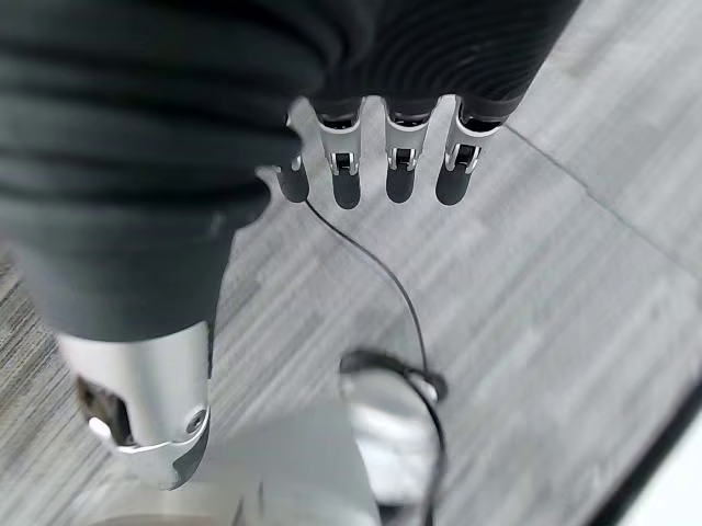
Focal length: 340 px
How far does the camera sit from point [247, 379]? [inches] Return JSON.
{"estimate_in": 24.3}
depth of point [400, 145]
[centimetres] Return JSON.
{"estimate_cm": 16.5}
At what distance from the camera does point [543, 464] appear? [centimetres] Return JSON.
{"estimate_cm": 58.6}
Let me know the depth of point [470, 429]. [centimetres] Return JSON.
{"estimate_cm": 59.6}
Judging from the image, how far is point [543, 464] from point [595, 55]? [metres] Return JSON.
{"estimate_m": 0.755}
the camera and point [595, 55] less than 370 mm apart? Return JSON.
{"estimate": false}
